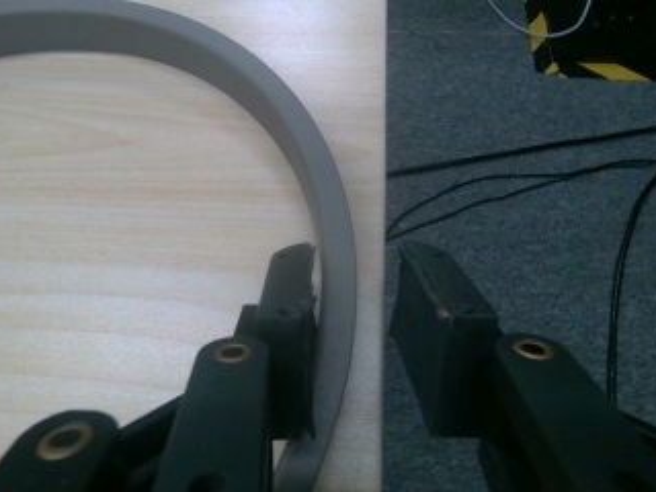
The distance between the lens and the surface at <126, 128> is 14.4 cm.
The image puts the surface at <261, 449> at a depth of 5.0 cm.
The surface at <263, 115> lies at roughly 13.6 cm from the camera.
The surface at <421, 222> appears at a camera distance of 87.4 cm.
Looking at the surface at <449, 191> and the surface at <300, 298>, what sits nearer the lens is the surface at <300, 298>.
